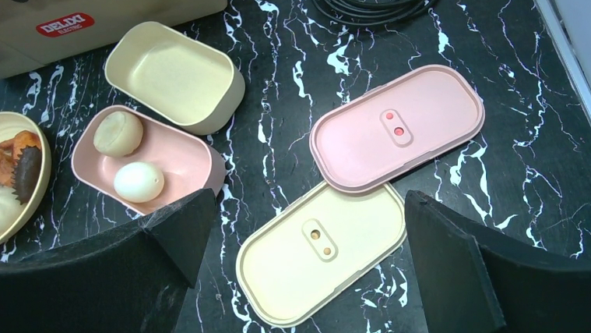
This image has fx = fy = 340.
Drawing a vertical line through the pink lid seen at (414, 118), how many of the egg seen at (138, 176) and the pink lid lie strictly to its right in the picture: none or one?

none

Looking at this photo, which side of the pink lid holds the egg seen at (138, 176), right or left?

left

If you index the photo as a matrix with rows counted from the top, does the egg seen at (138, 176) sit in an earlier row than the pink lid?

no

